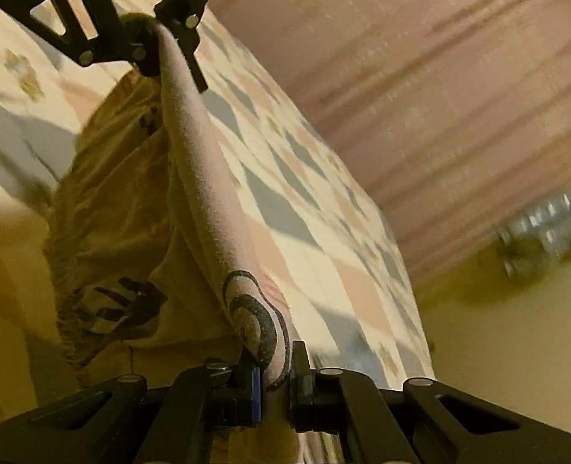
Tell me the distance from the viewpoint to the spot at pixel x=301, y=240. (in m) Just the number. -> 0.740
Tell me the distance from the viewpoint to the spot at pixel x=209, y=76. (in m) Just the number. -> 0.914
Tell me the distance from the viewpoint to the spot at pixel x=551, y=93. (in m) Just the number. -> 1.770
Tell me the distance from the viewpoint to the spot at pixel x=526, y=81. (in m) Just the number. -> 1.778
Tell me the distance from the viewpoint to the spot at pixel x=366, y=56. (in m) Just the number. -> 1.897
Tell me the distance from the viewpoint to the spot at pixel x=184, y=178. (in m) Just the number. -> 0.127
